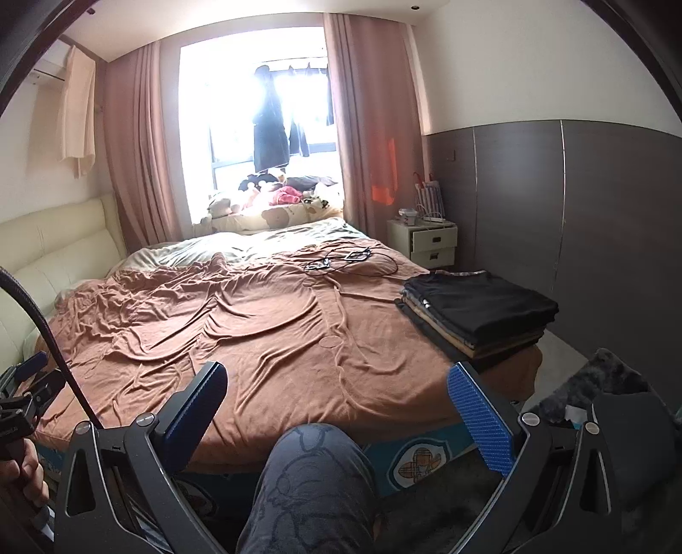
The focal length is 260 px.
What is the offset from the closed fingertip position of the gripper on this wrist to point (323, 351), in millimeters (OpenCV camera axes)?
(-33, 92, 425)

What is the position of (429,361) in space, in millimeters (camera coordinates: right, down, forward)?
(176, 140, 490)

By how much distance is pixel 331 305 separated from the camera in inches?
28.75

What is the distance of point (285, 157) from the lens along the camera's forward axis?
1675 millimetres

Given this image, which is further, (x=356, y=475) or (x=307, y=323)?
(x=307, y=323)

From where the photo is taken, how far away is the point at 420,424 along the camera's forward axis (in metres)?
0.418

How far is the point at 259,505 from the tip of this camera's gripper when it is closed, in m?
0.268

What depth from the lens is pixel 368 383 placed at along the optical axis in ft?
1.499

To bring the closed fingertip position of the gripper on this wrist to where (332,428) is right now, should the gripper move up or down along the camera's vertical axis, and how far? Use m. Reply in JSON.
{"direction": "down", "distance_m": 0.162}

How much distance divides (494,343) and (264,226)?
148.5cm

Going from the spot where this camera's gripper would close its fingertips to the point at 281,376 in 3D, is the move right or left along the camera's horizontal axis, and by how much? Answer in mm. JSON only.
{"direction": "left", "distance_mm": 108}

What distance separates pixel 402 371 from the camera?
0.476 metres

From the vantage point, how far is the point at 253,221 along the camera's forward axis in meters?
1.603

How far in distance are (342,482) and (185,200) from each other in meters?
1.933

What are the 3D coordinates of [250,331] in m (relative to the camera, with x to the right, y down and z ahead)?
(-0.219, 0.104, 0.642)

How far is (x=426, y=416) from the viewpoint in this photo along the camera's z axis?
417 mm

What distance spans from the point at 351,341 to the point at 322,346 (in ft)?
0.203

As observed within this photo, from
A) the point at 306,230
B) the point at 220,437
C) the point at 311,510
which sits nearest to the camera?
the point at 311,510

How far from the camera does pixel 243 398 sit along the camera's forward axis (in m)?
0.432

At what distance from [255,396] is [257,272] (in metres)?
0.571

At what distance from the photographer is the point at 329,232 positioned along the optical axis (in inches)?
55.17

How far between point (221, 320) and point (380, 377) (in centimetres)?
47.7

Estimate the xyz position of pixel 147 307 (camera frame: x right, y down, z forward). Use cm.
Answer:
(-66.1, 6.1, 75.9)

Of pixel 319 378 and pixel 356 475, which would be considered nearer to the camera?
pixel 356 475

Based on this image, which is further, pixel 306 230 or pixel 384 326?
pixel 306 230

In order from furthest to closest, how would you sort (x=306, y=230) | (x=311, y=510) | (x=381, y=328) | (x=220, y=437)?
1. (x=306, y=230)
2. (x=381, y=328)
3. (x=220, y=437)
4. (x=311, y=510)

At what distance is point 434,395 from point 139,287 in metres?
1.122
